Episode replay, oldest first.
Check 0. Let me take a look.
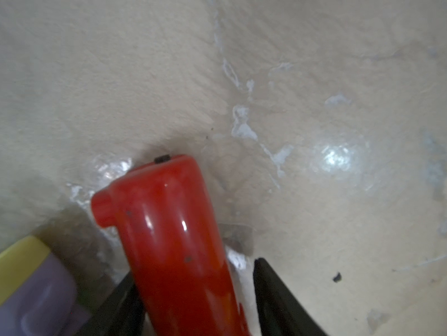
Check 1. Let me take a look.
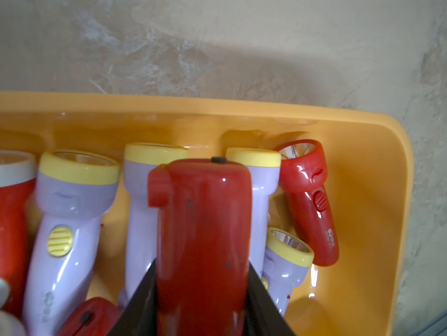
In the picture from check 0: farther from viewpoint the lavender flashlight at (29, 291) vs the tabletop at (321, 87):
the tabletop
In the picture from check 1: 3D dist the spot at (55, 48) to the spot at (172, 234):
15 centimetres
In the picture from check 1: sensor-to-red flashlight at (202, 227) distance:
6 centimetres
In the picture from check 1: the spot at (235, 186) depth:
6 centimetres
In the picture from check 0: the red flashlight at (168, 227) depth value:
6 centimetres
